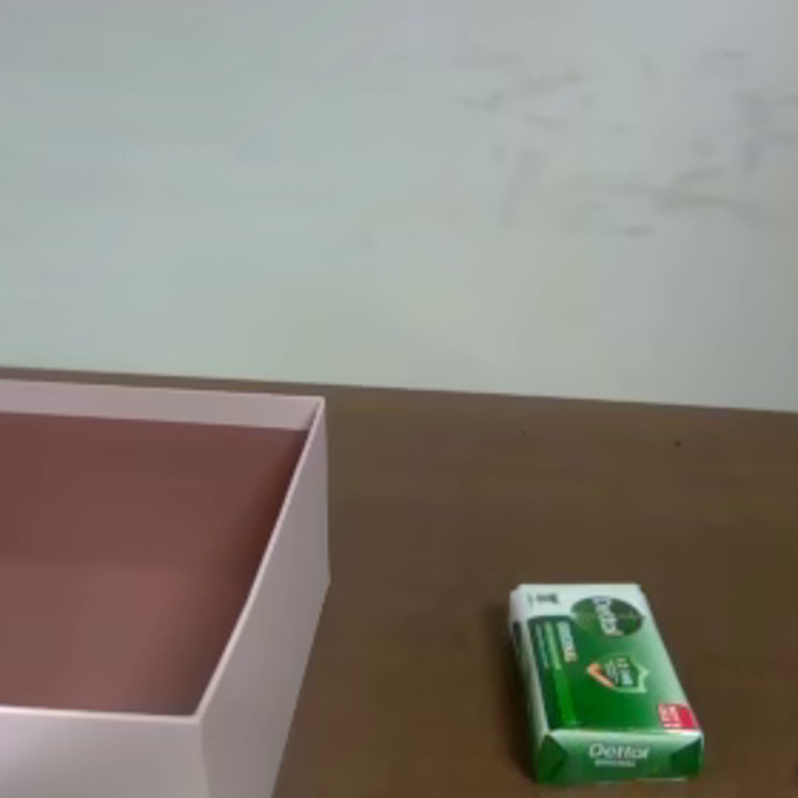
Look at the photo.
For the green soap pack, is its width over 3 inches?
no
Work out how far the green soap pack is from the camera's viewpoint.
12.4 inches
